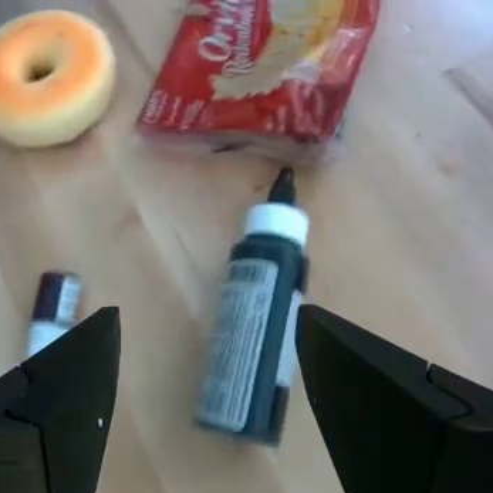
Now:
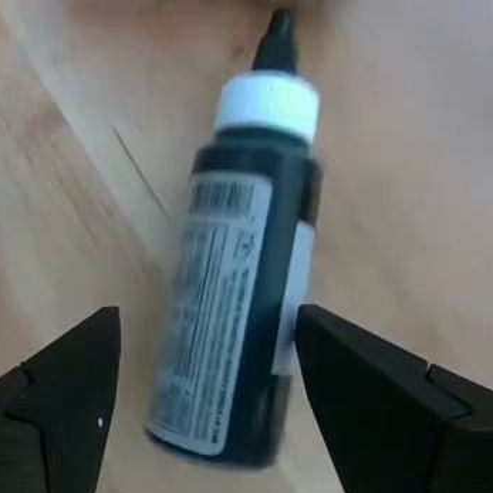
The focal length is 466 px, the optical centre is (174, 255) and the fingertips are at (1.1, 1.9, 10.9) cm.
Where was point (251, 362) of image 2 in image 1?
[264, 371]
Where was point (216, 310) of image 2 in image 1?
[243, 338]
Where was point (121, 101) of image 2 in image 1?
[180, 212]
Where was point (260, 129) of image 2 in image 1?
[273, 235]
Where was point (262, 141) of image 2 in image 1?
[273, 242]
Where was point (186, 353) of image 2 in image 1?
[223, 364]
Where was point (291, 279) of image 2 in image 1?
[289, 323]
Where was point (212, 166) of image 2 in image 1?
[242, 255]
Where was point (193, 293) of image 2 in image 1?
[229, 328]
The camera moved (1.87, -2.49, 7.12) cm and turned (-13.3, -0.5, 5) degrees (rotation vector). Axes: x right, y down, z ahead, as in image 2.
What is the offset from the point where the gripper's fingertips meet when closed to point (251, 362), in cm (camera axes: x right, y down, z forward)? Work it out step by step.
Same point in image 1: (264, 371)
Lens distortion: small
Corrected for the turn = (264, 371) rotated by (13.3, 0.5, -5) degrees = (271, 253)
Parallax in y = 253 - 362 = -109 px
Pixels from centre = 253 - 255 = -2 px
Depth = (focal length · move down - pixels from centre · move ahead) / parallax = (466 · (-2.49) - (-2) · 7.12) / (-109) = (-1160.34 - (-14.24)) / (-109) = -1146.1 / (-109) = 10.5 cm
Right of the camera = (x - centre x) · depth / focal length = (251 - 174) · 10.5 / 466 = 1.7 cm
Down from the camera = (y - centre y) · depth / focal length = (362 - 255) · 10.5 / 466 = 2.4 cm
Offset = (right, down, depth) - fingertips = (1.7, 2.4, 10.5) - (1.1, 1.9, 10.9) = (0.6, 0.5, -0.4) cm
Is that point where the fingertips would close? yes
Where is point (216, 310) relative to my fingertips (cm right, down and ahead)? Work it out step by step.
Same point in image 1: (243, 338)
Lens distortion: small
Corrected for the turn = (243, 338) rotated by (13.3, 0.5, -5) degrees = (248, 223)
Parallax in y = 223 - 310 = -87 px
Pixels from centre = 223 - 255 = -32 px
Depth = (focal length · move down - pixels from centre · move ahead) / parallax = (466 · (-2.49) - (-32) · 7.12) / (-87) = (-1160.34 - (-227.84)) / (-87) = -932.5 / (-87) = 10.7 cm
Right of the camera = (x - centre x) · depth / focal length = (216 - 174) · 10.7 / 466 = 1.0 cm
Down from the camera = (y - centre y) · depth / focal length = (310 - 255) · 10.7 / 466 = 1.3 cm
Offset = (right, down, depth) - fingertips = (1.0, 1.3, 10.7) - (1.1, 1.9, 10.9) = (-0.1, -0.6, -0.2) cm
Is that point where the fingertips would close? yes
